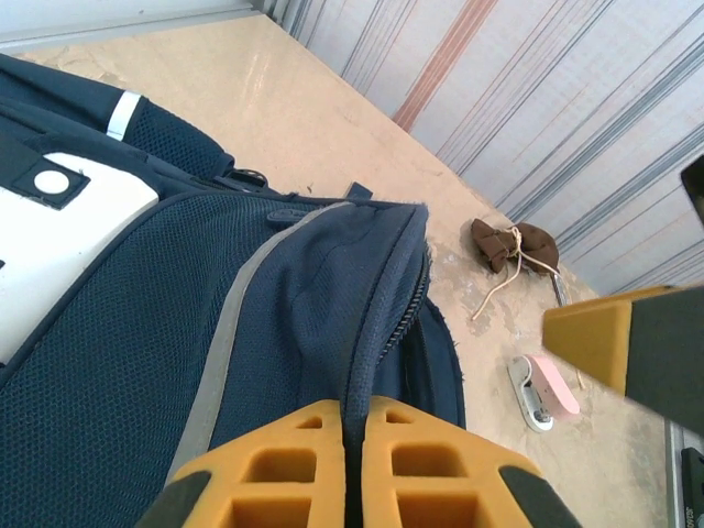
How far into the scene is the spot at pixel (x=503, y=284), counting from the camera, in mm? Looks like 474 millimetres.
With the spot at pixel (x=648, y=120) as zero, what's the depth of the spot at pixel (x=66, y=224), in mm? -292 millimetres, approximately.
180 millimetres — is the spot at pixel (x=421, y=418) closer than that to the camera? Yep.
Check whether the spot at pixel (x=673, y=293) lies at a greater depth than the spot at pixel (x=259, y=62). Nope.
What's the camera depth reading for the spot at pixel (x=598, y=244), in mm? Its depth is about 598 millimetres.
